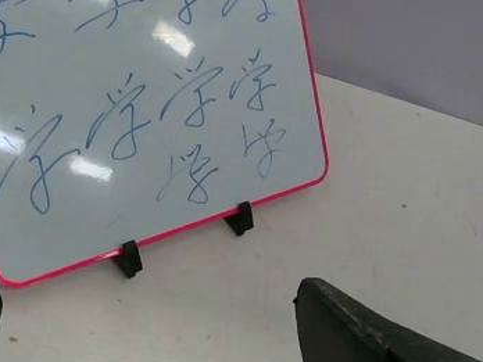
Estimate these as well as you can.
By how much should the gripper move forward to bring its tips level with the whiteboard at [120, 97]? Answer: Around 337 mm to go.
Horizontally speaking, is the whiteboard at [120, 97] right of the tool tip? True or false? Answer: False.
